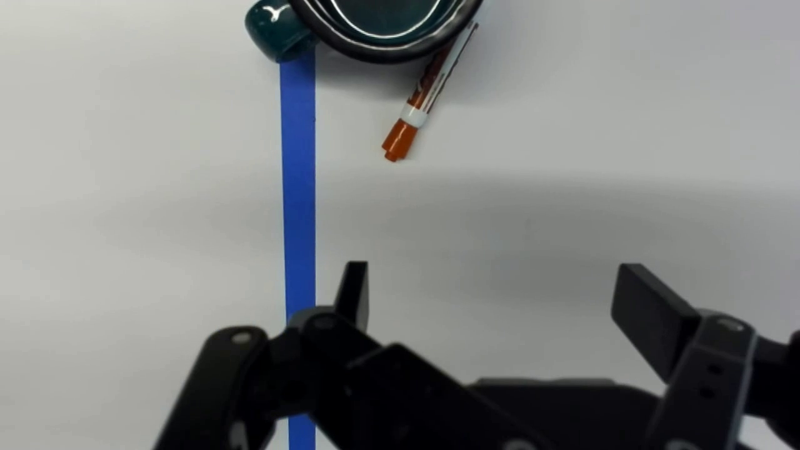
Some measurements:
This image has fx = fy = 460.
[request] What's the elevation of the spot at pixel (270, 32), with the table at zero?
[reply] 76 mm
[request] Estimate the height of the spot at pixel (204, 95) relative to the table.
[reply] 0 mm
